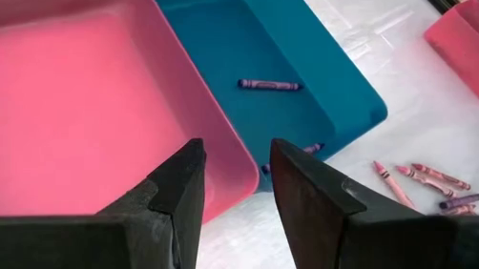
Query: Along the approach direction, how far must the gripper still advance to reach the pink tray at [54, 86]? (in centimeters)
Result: 16.7 centimeters
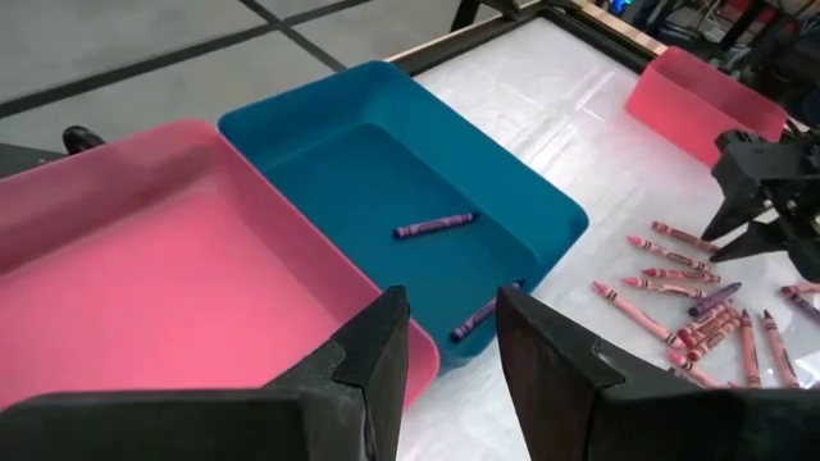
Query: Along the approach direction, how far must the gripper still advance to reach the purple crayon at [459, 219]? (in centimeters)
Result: 28.0 centimeters
